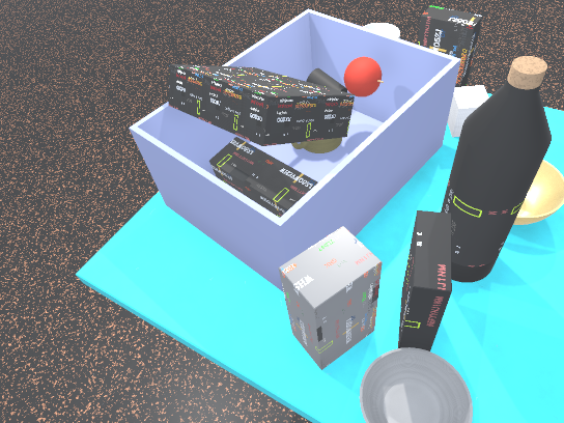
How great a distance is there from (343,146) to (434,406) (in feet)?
1.55

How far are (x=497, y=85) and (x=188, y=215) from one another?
1.61 m

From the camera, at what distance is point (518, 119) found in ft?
1.43

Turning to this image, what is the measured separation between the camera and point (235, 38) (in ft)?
7.66

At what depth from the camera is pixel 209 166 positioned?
0.81m

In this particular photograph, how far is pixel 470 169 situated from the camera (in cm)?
48.8

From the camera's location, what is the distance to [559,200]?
0.65 m

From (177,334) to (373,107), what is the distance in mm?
537

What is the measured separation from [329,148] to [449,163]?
8.26 inches

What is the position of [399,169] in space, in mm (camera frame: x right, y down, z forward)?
(184, -65, 706)

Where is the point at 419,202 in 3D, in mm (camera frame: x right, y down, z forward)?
(223, -14, 729)

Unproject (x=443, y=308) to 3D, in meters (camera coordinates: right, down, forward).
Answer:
(0.165, 0.099, 0.456)

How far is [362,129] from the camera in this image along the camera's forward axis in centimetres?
85.7

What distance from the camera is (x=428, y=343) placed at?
0.52 m

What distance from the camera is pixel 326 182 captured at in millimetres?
546

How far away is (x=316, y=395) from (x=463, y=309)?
23.0 cm

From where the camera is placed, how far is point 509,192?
48.5 centimetres

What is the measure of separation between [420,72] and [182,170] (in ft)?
1.35
